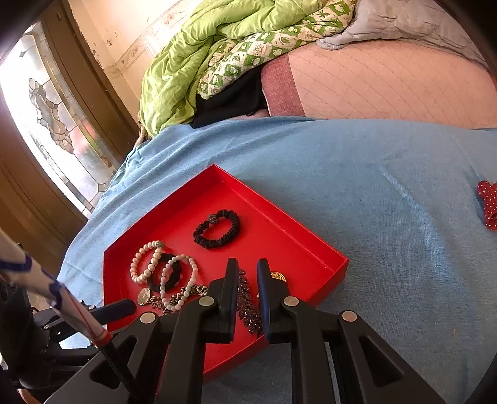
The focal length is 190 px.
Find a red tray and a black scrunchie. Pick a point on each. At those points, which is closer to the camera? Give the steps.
Red tray: pixel (313, 268), depth ≈ 15.8 cm
Black scrunchie: pixel (230, 215), depth ≈ 23.0 cm
Compare the depths: 15.8 < 23.0
Closer: red tray
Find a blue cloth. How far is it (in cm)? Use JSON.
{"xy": [387, 191], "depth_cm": 17.4}
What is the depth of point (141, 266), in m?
0.235
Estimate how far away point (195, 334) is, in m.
0.059
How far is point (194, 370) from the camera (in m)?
0.043
